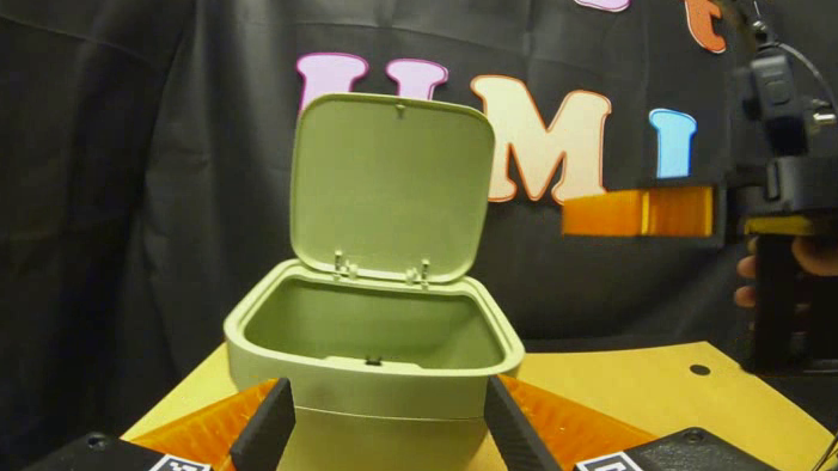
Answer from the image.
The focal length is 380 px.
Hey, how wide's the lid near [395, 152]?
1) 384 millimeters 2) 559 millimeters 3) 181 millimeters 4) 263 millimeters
3
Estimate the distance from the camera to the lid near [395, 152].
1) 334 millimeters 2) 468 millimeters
1
